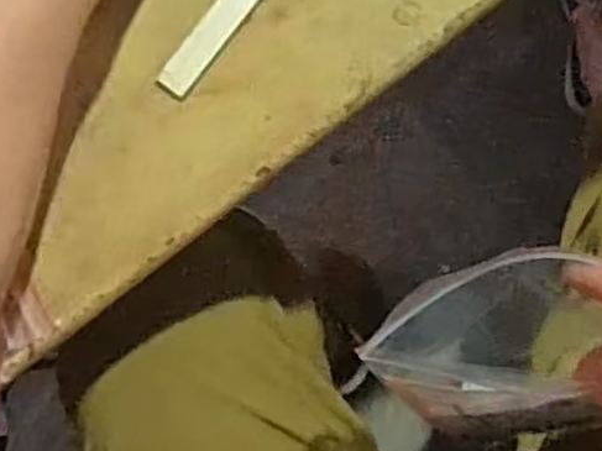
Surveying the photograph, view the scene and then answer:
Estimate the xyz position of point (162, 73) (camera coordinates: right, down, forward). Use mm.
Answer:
(-59, -69, 389)

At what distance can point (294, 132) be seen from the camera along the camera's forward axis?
0.368 meters

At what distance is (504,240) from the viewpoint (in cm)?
109.1

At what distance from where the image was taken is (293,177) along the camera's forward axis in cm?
112.1

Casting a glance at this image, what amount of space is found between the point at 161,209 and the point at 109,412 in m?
0.131

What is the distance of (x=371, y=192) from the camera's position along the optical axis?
112.8 centimetres

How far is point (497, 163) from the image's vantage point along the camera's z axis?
3.540 feet

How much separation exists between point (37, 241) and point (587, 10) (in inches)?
31.80

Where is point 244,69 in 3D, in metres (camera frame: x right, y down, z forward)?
(-0.023, -0.070, 0.380)

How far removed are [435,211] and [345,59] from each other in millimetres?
772

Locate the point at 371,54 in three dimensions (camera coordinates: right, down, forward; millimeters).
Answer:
(33, -76, 363)

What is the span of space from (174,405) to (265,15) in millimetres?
200

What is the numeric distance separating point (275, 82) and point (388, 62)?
52 mm

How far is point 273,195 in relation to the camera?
1.122m

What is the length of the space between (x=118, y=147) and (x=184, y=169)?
0.113ft

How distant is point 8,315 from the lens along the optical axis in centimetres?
39.2

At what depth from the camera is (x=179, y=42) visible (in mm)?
393

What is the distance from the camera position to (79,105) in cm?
40.2
